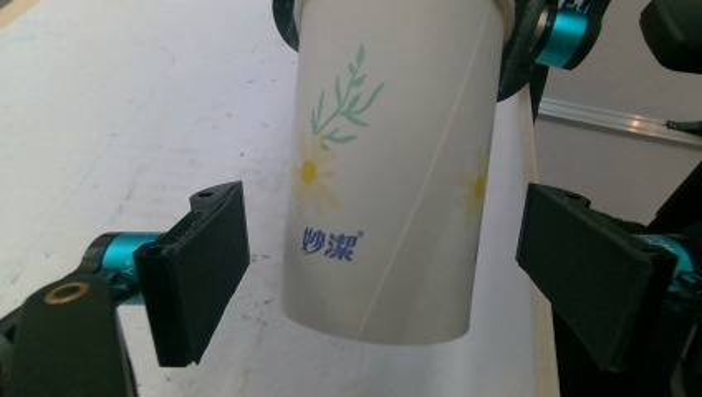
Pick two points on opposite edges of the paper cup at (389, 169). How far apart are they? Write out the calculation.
Physical span ≈ 5.2 cm
Opposite edges: (291, 165), (486, 174)
Span in pixels = √((486 - 291)² + (174 - 165)²) = 195 px
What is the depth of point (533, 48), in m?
0.105
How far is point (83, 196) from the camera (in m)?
0.243
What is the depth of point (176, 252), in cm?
7.0
